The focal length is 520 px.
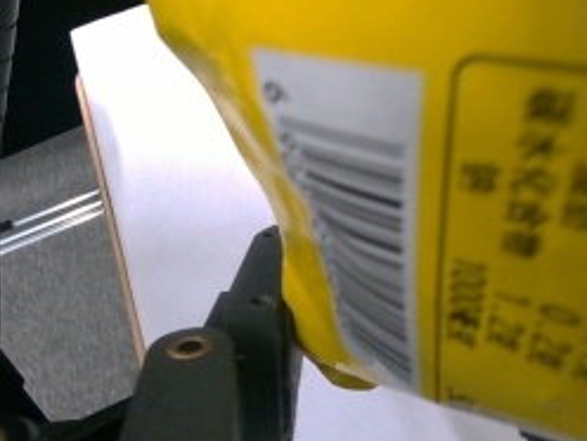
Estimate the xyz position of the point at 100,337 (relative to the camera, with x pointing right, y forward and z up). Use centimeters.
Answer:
(-38.2, 106.9, -23.6)

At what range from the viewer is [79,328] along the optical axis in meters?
1.091

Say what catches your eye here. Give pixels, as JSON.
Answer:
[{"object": "barcode panel", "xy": [353, 188]}]

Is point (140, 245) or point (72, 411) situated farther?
point (72, 411)

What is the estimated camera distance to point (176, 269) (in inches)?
8.22

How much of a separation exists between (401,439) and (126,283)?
12.2 cm

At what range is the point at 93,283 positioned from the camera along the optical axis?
1.158m

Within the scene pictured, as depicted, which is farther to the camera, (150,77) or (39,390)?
(39,390)

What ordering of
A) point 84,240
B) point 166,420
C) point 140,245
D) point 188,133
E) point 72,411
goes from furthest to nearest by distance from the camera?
point 84,240, point 72,411, point 188,133, point 140,245, point 166,420

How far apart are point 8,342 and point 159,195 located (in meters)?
1.029

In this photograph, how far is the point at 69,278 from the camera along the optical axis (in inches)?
46.35

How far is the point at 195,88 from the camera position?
27.9cm

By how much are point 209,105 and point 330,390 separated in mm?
162

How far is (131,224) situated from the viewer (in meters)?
0.229

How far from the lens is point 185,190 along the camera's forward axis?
0.235m

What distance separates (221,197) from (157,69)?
110 millimetres

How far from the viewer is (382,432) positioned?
0.152 metres

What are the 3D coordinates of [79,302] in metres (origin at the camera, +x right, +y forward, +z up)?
(-0.447, 1.134, -0.173)
